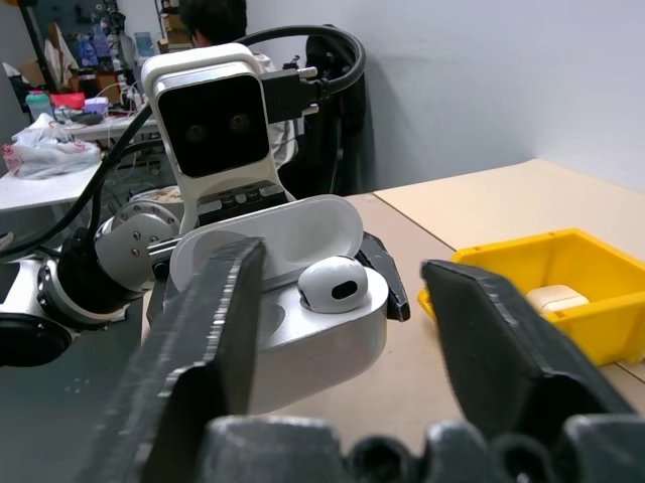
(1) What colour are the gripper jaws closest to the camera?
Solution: The gripper jaws closest to the camera are black.
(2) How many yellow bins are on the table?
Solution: There is one yellow bin on the table.
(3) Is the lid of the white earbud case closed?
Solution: No, the lid of the case is open.
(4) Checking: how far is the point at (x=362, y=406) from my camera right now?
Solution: about 31.2 centimeters
